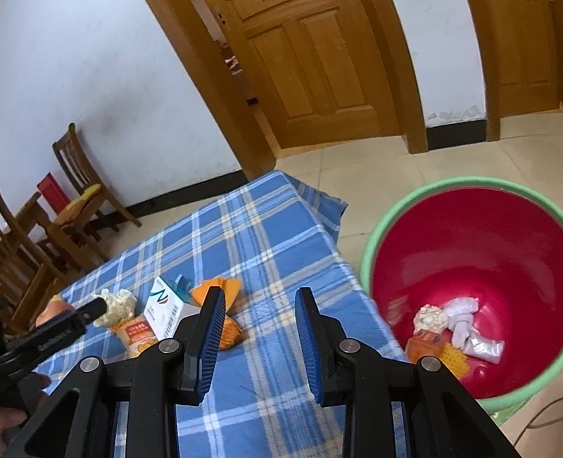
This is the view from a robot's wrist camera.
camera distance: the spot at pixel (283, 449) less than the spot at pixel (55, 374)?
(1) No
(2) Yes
(2) Yes
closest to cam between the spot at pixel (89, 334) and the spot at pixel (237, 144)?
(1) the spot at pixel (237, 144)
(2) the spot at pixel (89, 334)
(2) the spot at pixel (89, 334)
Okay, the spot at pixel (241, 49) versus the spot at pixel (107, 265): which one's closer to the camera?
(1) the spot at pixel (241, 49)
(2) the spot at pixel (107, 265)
(2) the spot at pixel (107, 265)
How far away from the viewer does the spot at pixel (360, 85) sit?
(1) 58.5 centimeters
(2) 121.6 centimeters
(2) 121.6 centimeters
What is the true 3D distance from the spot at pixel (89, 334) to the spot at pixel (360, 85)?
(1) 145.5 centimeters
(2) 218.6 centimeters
(1) 145.5 centimeters
